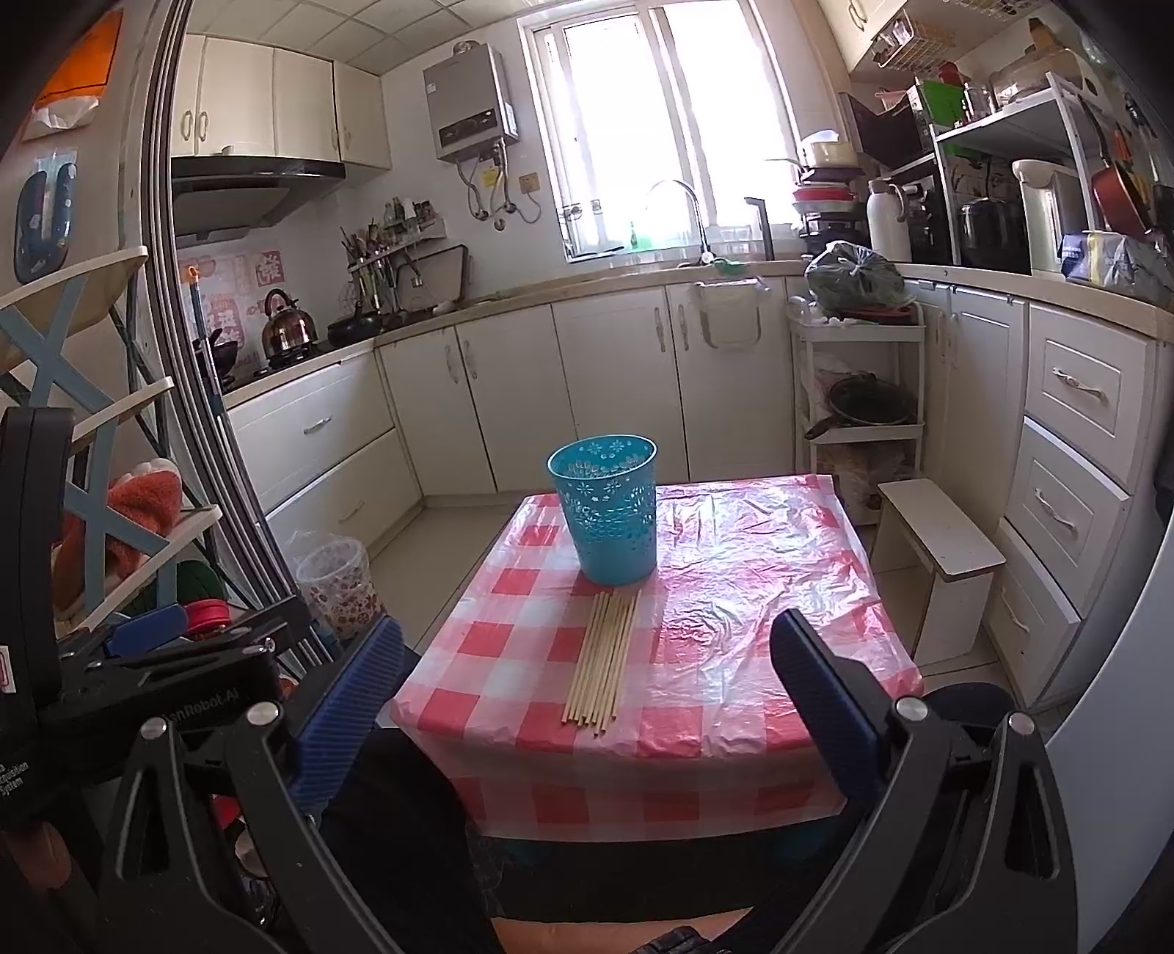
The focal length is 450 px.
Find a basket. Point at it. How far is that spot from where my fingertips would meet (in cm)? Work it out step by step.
Where the fingertips would meet: at (591, 616), depth ≈ 12.9 cm
Basket: at (605, 478), depth ≈ 48.6 cm
Ahead = object depth − fingertip depth = 48.6 − 12.9 = 35.7 cm
Right of the fingertips ≈ 1.8 cm
Down from the fingertips ≈ -5.1 cm
Straight-line distance = √(ahead² + right² + down²) = √(35.7² + 1.8² + (-5.1)²) = 36.1 cm
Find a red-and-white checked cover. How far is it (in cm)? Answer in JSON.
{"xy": [706, 746], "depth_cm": 32.9}
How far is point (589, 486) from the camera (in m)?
0.494
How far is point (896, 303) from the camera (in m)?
0.882
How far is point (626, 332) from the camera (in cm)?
136.4
